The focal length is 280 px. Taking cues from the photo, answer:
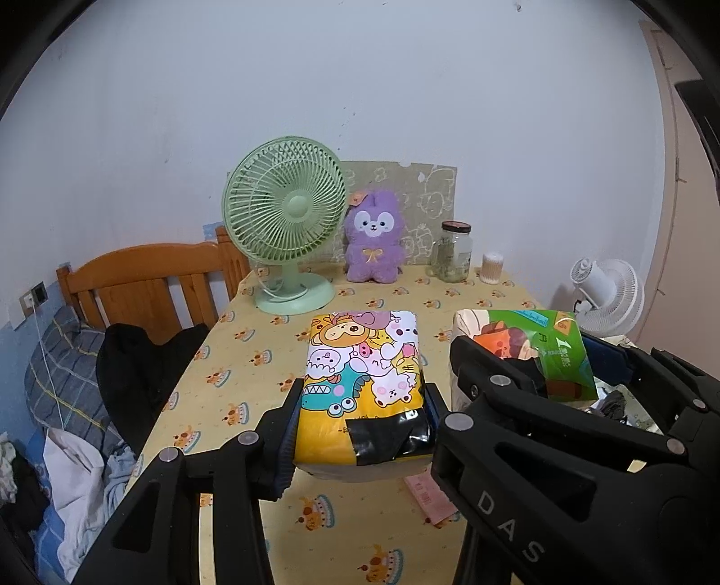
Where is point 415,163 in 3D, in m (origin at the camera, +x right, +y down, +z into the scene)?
(0.130, -0.379, 0.613)

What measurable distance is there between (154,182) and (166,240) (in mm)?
185

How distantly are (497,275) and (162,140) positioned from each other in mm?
987

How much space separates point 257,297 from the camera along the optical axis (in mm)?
570

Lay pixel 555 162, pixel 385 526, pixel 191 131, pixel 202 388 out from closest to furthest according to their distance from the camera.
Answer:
pixel 385 526
pixel 202 388
pixel 191 131
pixel 555 162

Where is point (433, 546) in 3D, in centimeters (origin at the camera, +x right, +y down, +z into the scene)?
(6.2, 20.5, 17.5)

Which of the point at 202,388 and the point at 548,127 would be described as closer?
the point at 202,388

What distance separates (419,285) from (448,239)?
5.12 inches

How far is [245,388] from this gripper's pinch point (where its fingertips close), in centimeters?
28.1

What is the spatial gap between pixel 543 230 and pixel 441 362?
63.0cm

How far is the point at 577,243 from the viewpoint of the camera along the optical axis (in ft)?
2.353

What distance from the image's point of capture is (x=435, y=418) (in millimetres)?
88

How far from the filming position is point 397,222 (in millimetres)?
618

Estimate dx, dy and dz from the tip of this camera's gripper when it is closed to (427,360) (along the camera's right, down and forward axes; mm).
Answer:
(97, 34, 274)

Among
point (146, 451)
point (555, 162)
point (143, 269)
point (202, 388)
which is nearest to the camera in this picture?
point (146, 451)

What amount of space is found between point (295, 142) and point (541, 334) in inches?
16.09

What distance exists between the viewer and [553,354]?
10.6 cm

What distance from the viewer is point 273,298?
0.538m

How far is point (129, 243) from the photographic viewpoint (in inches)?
24.80

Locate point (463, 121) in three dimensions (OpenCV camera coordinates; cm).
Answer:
(25.7, -49.5, 55.0)

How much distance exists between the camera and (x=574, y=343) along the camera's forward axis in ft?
0.349

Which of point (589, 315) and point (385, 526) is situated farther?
point (589, 315)

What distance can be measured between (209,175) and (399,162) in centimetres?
49.2

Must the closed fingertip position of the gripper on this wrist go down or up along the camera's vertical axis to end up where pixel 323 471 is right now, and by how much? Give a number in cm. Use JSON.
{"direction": "down", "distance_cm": 2.2}

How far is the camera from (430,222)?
2.269ft

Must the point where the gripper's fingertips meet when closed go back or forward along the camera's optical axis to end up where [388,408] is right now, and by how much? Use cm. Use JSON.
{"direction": "back", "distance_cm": 3.3}

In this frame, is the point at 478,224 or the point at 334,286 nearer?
the point at 334,286
